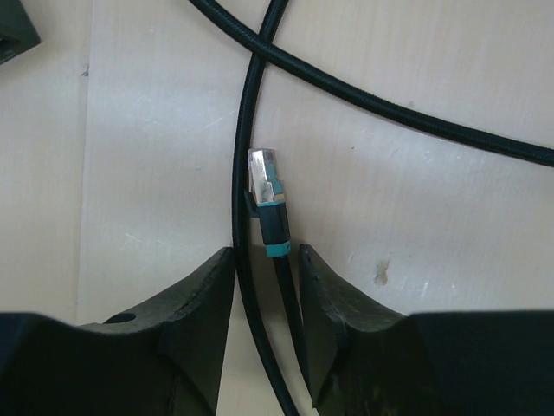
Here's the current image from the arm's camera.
the surface at x=134, y=115 distance from viewpoint ... 14.4 centimeters.
camera range to the surface at x=393, y=281 ... 15.1 centimeters.
Distance (the surface at x=289, y=232, the surface at x=134, y=115) ... 8.2 centimeters.
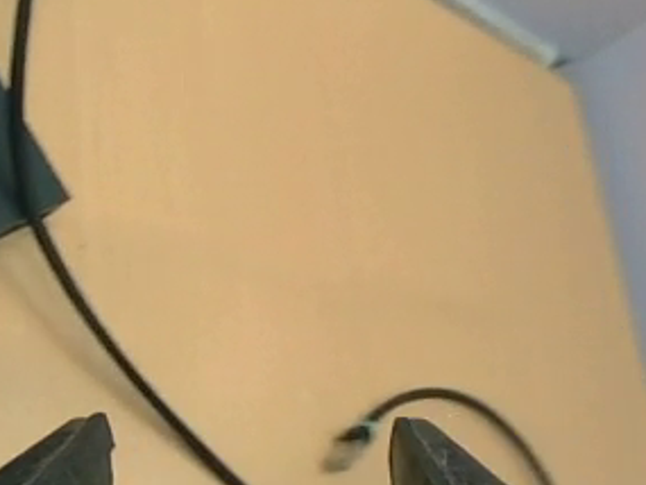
the surface at x=157, y=352 distance from viewpoint ... 42.5 centimeters.
camera range to the surface at x=370, y=456 ... 50.9 centimeters.
Distance (the surface at x=363, y=57, the surface at x=325, y=352) ... 25.4 centimeters.
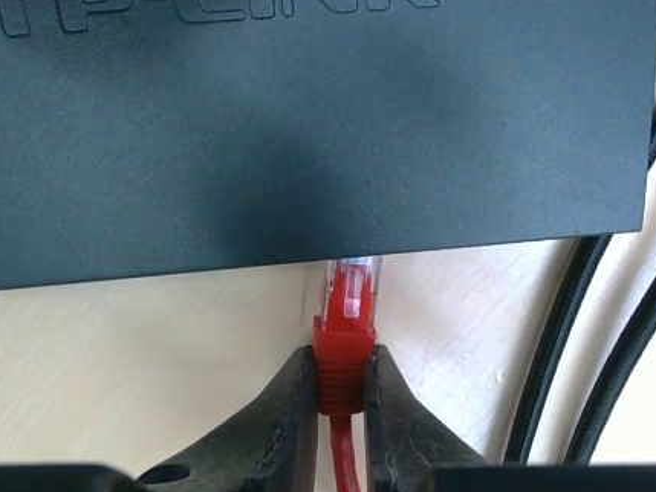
the surface at x=425, y=291 distance from viewpoint ... 14.8 centimeters.
camera range to the surface at x=341, y=196 ... 10.9 centimeters.
Distance (the surface at x=425, y=291, the surface at x=263, y=353) ... 4.3 centimeters.
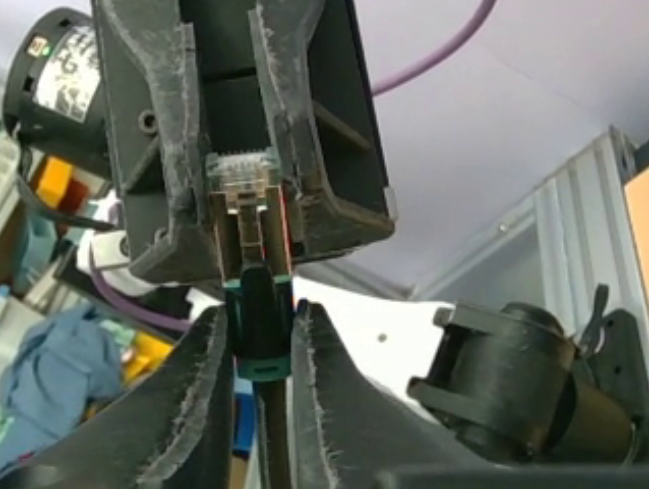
the surface at x=440, y=153 distance from viewpoint ... 74.5 centimeters.
camera range to the surface at x=7, y=33 ... 69.0 centimeters.
Distance (the surface at x=119, y=155, the surface at x=607, y=335) ... 46.1 centimeters.
